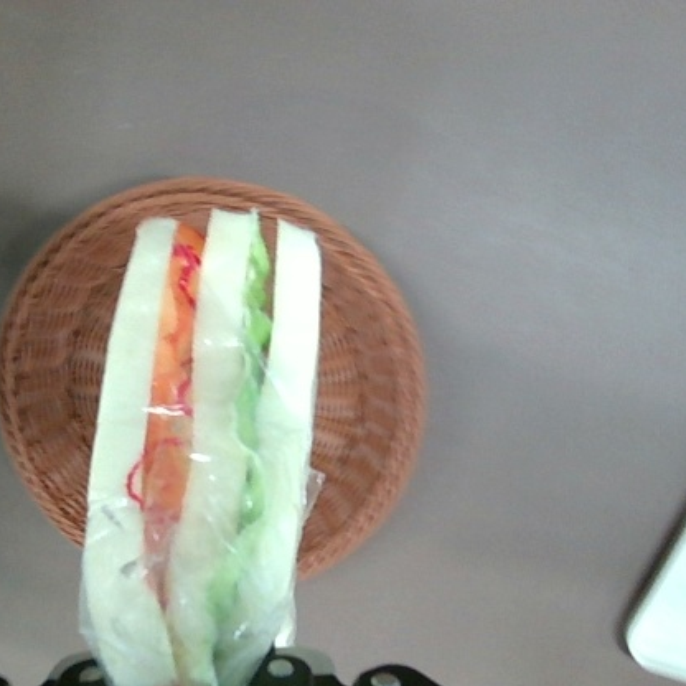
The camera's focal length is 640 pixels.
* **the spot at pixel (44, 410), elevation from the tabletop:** 0.032 m
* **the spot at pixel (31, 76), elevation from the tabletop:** 0.000 m
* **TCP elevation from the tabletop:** 0.328 m
